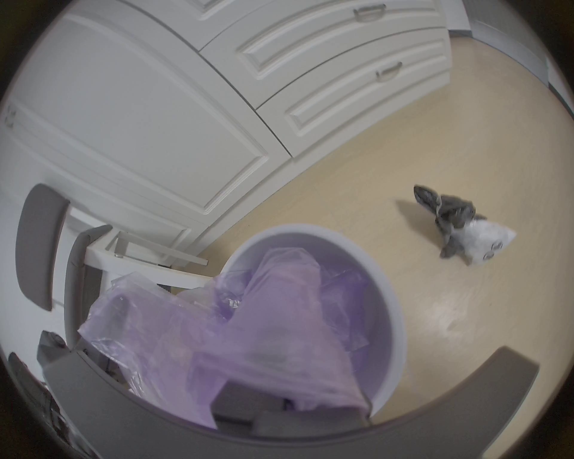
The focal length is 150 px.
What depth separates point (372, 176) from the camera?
0.380 meters

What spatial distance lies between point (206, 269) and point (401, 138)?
88.2 centimetres

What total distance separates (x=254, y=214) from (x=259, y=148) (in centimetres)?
25.4

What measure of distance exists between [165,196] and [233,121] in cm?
30.3

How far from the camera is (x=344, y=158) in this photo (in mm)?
449

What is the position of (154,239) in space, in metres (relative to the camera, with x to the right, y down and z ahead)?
(-0.539, 0.039, 0.510)

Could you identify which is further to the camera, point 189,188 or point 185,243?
point 185,243

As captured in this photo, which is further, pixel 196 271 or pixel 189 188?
pixel 196 271

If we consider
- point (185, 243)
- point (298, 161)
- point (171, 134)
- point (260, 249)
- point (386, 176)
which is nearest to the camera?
point (260, 249)

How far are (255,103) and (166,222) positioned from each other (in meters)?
0.483

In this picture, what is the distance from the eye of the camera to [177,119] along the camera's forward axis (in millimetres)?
259

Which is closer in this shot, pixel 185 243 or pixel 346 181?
pixel 346 181

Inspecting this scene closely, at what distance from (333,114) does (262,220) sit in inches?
15.99

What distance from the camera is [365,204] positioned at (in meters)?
0.368

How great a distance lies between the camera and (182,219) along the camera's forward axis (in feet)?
1.619

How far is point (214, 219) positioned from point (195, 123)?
34.1cm

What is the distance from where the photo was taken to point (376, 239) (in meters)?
0.327

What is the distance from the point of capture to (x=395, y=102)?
36.6 cm

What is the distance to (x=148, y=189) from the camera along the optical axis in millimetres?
356

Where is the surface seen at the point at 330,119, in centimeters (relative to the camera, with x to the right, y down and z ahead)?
(12.3, -31.3, 37.3)

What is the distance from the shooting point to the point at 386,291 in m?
0.098

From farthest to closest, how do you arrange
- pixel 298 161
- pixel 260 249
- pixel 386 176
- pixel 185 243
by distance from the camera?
pixel 185 243 > pixel 298 161 > pixel 386 176 > pixel 260 249

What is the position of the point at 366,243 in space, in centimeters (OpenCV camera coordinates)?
(18.5, 3.1, 33.7)
